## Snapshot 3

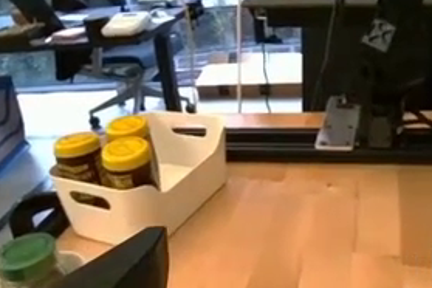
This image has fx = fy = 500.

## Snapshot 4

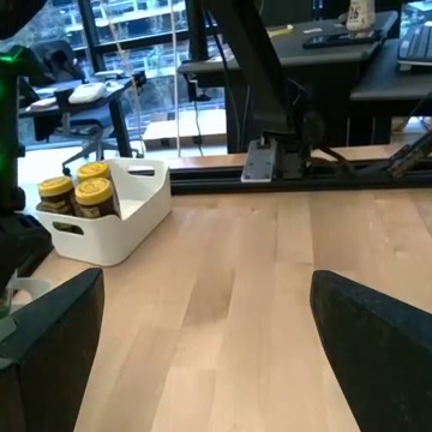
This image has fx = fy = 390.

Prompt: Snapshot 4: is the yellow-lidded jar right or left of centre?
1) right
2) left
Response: 2

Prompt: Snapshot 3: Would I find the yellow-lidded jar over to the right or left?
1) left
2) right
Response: 1

